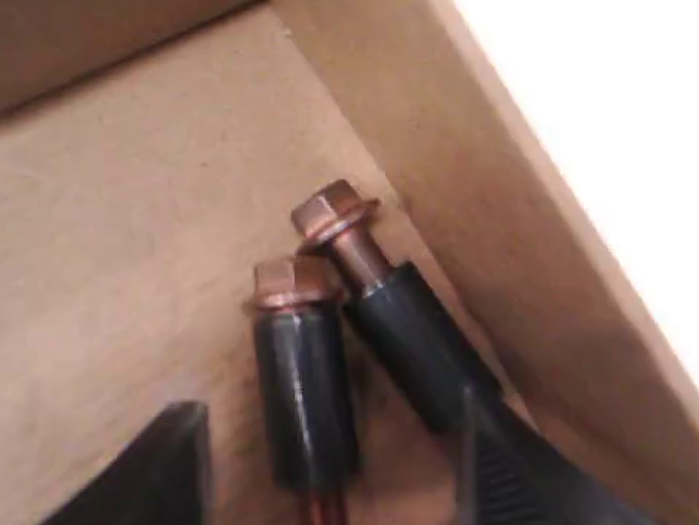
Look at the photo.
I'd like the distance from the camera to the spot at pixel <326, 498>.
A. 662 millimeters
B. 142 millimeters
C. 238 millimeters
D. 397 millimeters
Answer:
B. 142 millimeters
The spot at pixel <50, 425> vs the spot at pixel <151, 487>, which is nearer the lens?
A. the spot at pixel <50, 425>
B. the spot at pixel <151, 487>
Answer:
B. the spot at pixel <151, 487>
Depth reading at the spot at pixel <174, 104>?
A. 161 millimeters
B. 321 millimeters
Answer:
A. 161 millimeters
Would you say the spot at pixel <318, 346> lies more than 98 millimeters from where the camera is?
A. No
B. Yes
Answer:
B. Yes
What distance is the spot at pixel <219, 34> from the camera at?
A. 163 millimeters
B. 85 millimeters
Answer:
A. 163 millimeters
